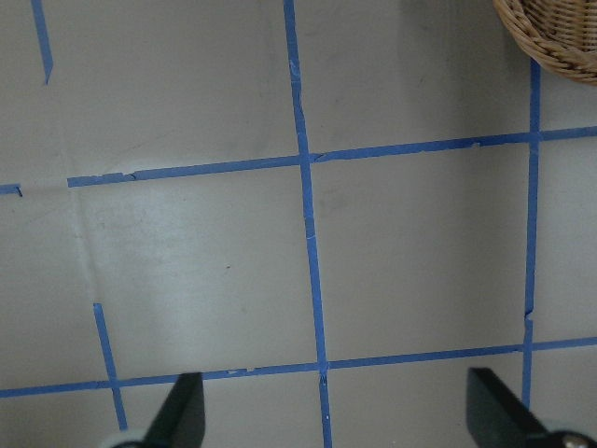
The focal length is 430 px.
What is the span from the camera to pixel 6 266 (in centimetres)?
47.4

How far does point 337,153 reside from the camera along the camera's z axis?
1.460ft

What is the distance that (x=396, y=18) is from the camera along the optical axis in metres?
0.41

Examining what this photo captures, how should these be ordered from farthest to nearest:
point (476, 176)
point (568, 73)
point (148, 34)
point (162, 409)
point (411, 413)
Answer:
point (411, 413) > point (476, 176) > point (148, 34) > point (568, 73) > point (162, 409)

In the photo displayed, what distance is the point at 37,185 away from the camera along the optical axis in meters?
0.45

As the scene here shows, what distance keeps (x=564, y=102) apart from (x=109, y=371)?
1.896 feet

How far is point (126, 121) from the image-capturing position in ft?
1.44

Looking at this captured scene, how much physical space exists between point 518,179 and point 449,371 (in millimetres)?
231

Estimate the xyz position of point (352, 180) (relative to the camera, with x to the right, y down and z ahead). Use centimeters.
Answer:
(5.0, -4.2, 45.2)

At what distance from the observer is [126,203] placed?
1.501ft

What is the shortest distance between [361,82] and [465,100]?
107mm

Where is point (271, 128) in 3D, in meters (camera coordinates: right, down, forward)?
(-0.033, -0.095, 0.439)

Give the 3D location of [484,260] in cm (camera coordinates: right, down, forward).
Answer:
(19.8, 4.4, 47.3)

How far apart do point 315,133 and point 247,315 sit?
21.6 cm

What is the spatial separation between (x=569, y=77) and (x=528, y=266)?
20.6cm

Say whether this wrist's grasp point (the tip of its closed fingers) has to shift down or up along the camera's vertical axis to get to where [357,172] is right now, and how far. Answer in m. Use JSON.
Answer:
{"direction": "up", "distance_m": 0.111}

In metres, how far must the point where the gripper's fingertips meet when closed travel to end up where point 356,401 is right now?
0.39

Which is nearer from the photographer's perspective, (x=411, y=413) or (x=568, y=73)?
(x=568, y=73)

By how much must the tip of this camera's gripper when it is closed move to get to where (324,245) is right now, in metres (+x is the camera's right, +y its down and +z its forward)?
(0.011, -0.034, 0.308)

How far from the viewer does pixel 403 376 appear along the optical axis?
1.656 ft

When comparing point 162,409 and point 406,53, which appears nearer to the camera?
point 162,409

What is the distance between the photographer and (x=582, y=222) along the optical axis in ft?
1.52

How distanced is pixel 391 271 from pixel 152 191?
271mm

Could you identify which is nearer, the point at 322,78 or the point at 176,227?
the point at 322,78

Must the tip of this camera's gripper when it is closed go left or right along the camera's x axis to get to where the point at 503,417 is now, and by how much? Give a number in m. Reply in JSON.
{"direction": "right", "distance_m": 0.044}

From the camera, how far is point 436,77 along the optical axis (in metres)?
0.43

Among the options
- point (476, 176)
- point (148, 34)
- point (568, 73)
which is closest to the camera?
point (568, 73)
